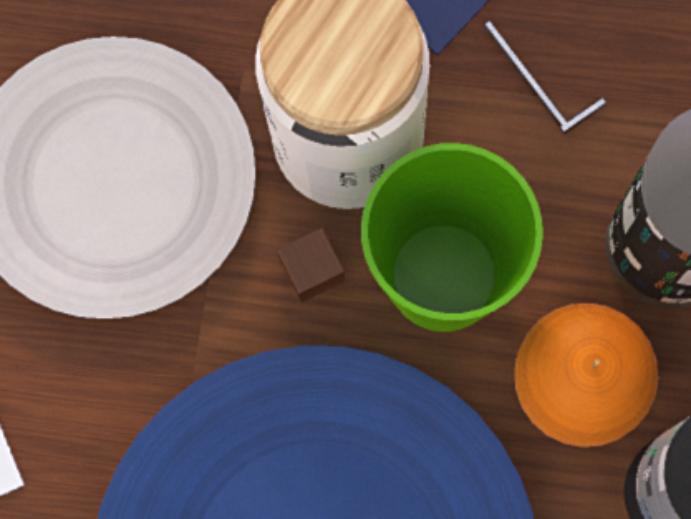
[request] Does the point at (136, 426) appear closer to the camera than the jar at pixel (342, 85) in this picture?
[reply] No
[request] Say the depth of the point at (63, 481).
[reply] 31.0in
[request] I need to know which is nearer the camera, the point at (95, 83) or the point at (660, 514).
[reply] The point at (660, 514)
[request] Guess how far the point at (267, 465) is from the lens.
[reply] 30.8in
